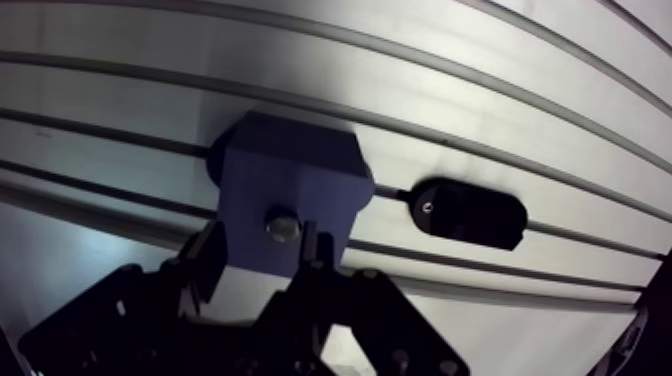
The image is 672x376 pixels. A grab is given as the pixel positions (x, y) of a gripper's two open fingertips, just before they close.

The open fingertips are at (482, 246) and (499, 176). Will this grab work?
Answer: Yes

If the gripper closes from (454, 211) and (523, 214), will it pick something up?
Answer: No

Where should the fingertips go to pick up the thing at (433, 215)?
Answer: [[471, 171], [475, 246]]

